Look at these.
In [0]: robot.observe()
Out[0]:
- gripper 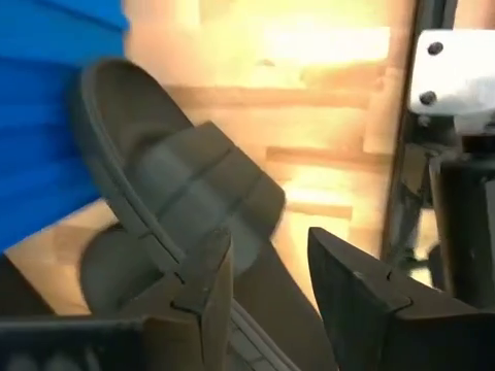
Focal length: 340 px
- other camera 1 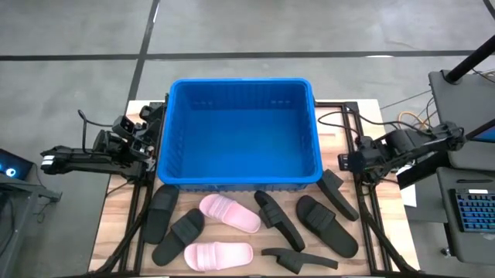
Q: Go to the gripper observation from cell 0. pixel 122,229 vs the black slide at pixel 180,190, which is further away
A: pixel 122,229
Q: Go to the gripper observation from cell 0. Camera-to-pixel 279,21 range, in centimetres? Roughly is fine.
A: 24
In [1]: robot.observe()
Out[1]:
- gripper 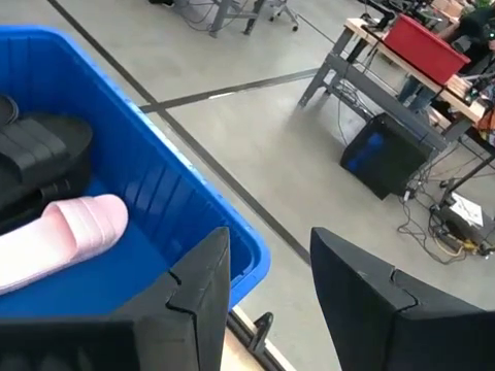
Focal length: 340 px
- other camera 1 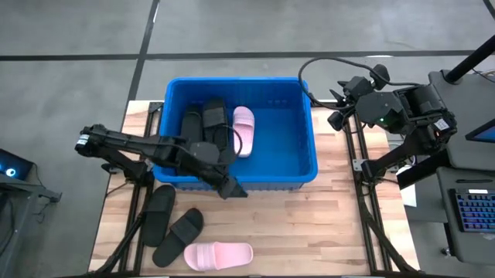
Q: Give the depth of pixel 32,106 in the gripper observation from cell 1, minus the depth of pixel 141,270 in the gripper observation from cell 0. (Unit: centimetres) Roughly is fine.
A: 37
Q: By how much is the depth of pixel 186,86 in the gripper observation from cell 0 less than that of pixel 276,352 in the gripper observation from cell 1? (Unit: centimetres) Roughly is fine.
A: 31
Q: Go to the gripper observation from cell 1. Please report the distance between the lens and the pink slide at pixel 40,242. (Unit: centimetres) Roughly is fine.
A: 47
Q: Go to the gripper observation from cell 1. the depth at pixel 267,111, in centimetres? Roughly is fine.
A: 290
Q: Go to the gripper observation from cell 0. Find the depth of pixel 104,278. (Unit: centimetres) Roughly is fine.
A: 29
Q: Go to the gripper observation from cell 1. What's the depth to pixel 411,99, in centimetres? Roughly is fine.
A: 281
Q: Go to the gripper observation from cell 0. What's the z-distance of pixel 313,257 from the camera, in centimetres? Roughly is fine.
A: 10
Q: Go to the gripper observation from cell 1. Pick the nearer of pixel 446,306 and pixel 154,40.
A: pixel 446,306
